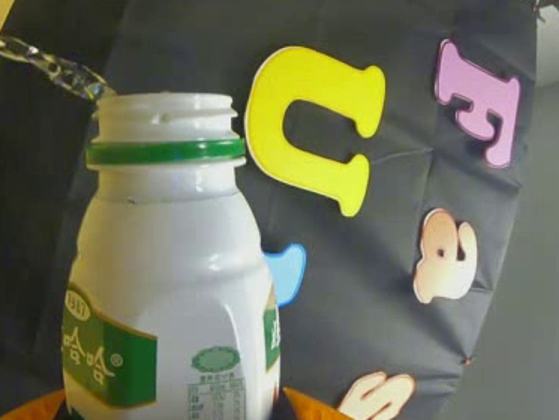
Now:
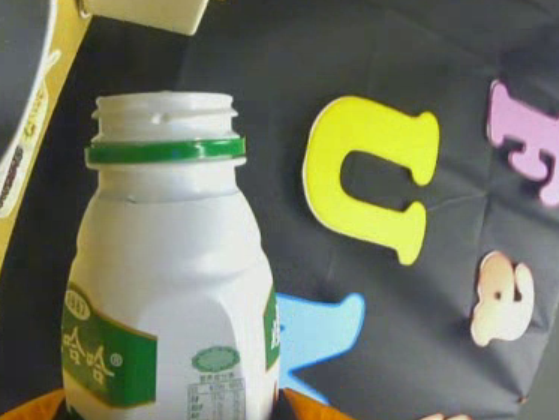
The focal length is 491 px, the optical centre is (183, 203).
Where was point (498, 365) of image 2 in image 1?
[441, 324]
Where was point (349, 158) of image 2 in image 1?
[293, 106]
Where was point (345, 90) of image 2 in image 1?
[291, 40]
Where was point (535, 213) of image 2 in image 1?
[481, 173]
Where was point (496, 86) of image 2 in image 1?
[446, 45]
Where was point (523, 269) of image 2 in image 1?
[467, 228]
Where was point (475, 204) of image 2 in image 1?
[420, 160]
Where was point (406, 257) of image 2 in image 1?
[348, 208]
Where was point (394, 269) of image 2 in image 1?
[336, 220]
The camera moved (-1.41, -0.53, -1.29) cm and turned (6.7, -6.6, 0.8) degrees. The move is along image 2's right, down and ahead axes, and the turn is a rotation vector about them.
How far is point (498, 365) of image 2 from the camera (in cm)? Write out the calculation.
Match in image 1: (441, 324)
Lens distortion: too large to triangulate
Estimated depth ≈ 101.3 cm
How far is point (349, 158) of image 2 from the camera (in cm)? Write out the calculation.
Match in image 1: (293, 106)
Lens distortion: too large to triangulate
Estimated depth ≈ 96.6 cm
